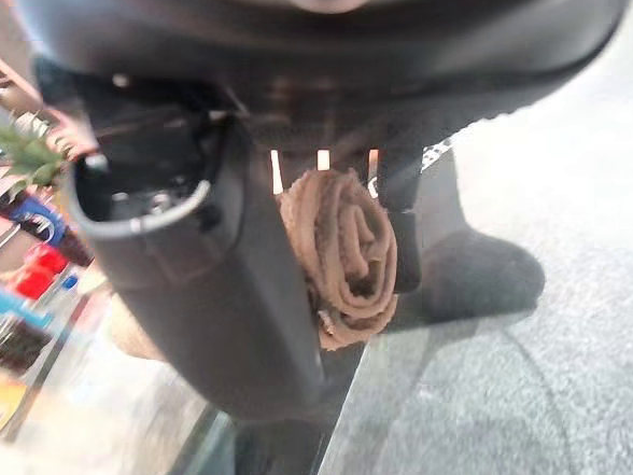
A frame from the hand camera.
What's the front-to-back distance from the point at <86, 73> to the point at <264, 156>, relative to the camera? -> 21 millimeters
Estimate the distance between the camera and the point at <247, 145>. -> 62 millimeters
Not the pixel distance, the real one: how far is the point at <247, 145> from the point at <289, 353>? -> 51 millimeters
From the viewpoint of this shot, is the point at <184, 151> under 140 millimeters away? Answer yes or no. -> yes
